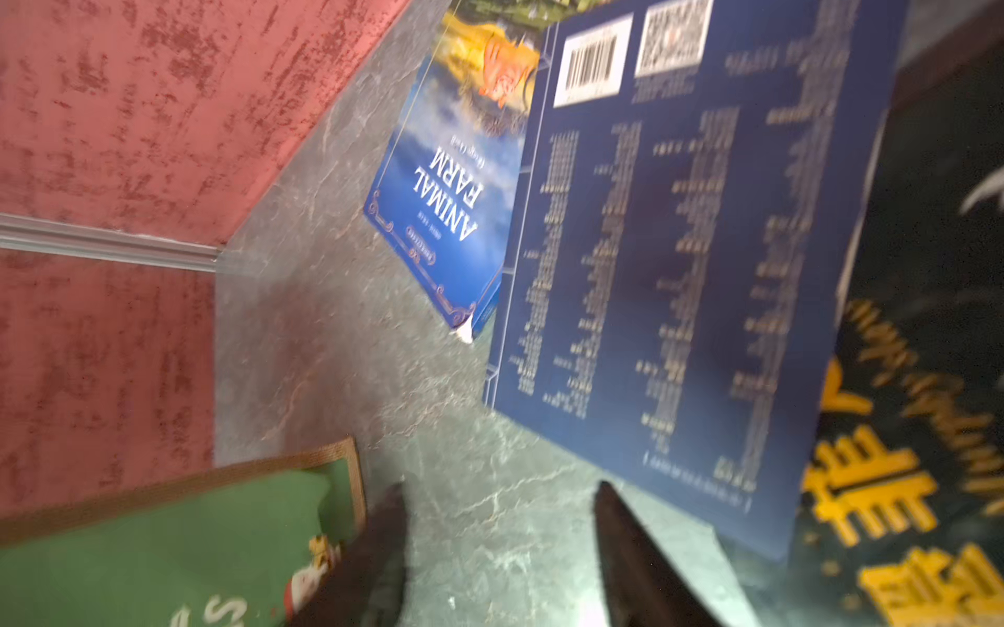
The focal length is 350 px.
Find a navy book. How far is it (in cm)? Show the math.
Location: (709, 109)
Endpoints: (514, 207), (845, 280)
Size in pixels = sqrt((845 - 514)^2 + (280 - 207)^2) = 339 px
Actual size: about 13.1 cm
Depth = focal length * actual size / size in pixels = 350 * 13.1 / 339 = 13.5 cm
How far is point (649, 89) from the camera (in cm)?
14.3
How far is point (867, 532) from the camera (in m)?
0.103
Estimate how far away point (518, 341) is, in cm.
17.8
